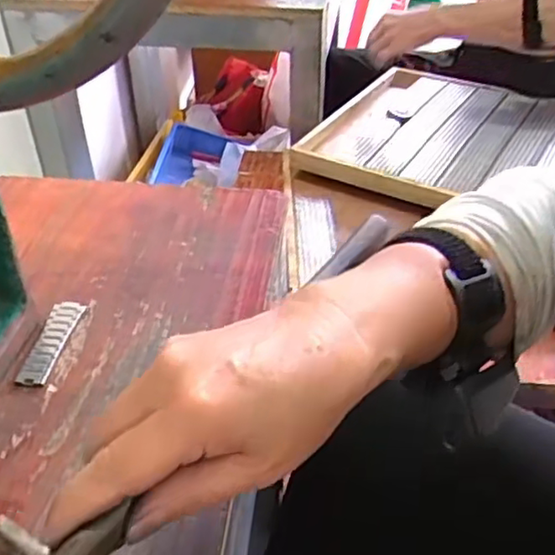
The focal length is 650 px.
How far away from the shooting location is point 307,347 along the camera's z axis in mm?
251

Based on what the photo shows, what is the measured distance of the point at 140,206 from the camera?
0.547 metres

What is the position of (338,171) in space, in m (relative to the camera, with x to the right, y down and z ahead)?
(0.091, -0.158, 0.982)

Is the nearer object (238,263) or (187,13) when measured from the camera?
(238,263)

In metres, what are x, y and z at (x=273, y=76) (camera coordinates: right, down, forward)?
(-0.010, -0.532, 1.753)

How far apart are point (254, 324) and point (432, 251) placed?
0.320 ft

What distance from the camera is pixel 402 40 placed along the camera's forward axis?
1.051 m

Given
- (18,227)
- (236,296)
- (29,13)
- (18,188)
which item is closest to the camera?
(236,296)

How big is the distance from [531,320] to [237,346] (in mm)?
182

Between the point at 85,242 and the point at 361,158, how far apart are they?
56.9 cm

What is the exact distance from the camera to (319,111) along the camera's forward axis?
1223 mm

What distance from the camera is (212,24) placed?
3.269 ft

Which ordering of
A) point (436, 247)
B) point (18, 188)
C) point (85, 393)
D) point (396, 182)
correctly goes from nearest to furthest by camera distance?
point (436, 247)
point (85, 393)
point (18, 188)
point (396, 182)

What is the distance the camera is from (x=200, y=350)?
0.250m

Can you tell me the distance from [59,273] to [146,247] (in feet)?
0.216

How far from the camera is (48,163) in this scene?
1208mm

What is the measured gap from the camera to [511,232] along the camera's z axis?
0.334 meters

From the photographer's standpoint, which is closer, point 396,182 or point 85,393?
point 85,393

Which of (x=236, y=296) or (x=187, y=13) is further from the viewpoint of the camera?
(x=187, y=13)

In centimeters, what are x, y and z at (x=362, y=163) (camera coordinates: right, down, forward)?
(12.7, -16.9, 97.8)

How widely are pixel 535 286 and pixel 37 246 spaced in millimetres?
359

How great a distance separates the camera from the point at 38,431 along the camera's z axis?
1.200ft

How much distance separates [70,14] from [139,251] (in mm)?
730
